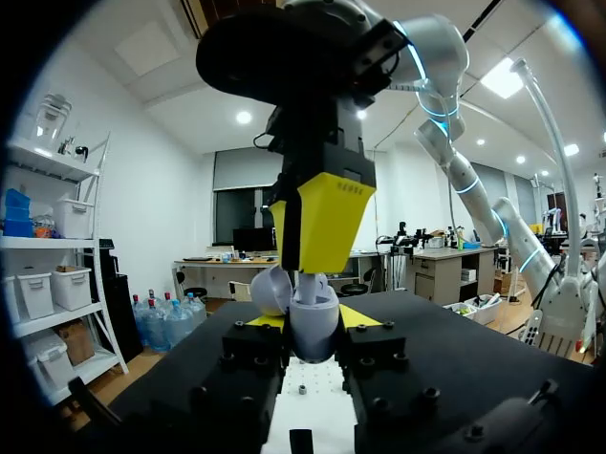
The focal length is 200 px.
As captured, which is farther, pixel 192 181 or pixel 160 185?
pixel 192 181

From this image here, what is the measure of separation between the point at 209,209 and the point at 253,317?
2821 millimetres

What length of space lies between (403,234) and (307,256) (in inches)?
89.69

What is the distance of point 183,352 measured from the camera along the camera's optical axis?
29.6cm

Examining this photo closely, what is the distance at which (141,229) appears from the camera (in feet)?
5.49

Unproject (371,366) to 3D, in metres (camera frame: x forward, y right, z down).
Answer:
(0.058, 0.025, 0.052)

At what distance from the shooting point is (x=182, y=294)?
2084 millimetres

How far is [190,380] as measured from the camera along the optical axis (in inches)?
8.35

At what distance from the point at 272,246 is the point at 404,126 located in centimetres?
247.5

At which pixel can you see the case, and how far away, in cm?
(313, 327), 8.4 cm

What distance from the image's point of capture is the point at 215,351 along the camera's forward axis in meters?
0.32

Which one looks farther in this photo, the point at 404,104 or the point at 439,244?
the point at 439,244

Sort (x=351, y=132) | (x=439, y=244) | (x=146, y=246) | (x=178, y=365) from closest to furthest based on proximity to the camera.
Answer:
(x=351, y=132) < (x=178, y=365) < (x=146, y=246) < (x=439, y=244)

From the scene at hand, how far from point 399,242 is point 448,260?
1.871ft

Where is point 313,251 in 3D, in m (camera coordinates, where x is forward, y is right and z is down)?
(0.077, 0.004, 0.010)

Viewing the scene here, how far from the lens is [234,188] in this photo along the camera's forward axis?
3011mm

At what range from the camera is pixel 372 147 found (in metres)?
2.98

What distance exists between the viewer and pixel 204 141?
8.412 feet
